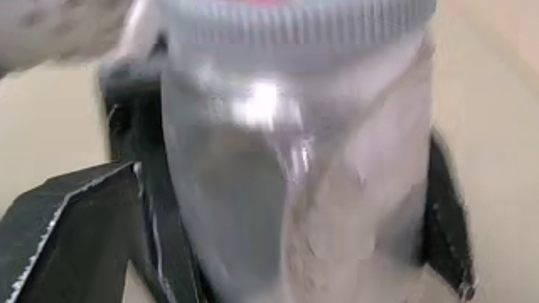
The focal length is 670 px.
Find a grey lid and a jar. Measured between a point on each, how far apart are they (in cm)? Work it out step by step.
Grey lid: pixel (266, 2), depth ≈ 9.4 cm
Jar: pixel (297, 81), depth ≈ 9.5 cm
Offset in the image plane ≈ 1.2 cm
Depth offset = 9.5 - 9.4 = 0.1 cm
Straight-line distance = √(offset in the image plane² + depth offset²) = √(1.2² + 0.1²) = 1.2 cm
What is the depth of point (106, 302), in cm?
8.4
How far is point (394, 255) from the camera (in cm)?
12.2
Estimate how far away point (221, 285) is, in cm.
12.1
